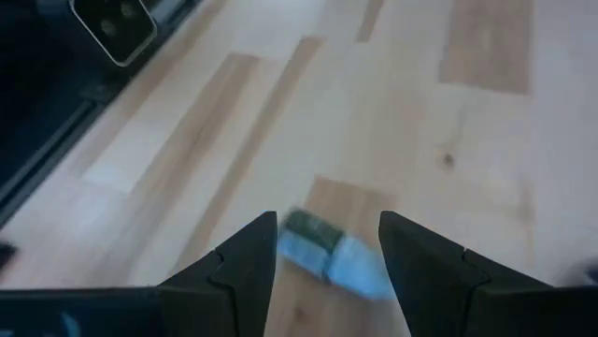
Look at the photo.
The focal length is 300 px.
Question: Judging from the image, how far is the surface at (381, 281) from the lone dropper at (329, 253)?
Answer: approx. 2.0cm

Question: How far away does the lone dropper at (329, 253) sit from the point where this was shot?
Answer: approx. 10.5cm

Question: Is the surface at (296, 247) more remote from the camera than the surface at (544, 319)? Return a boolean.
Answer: true

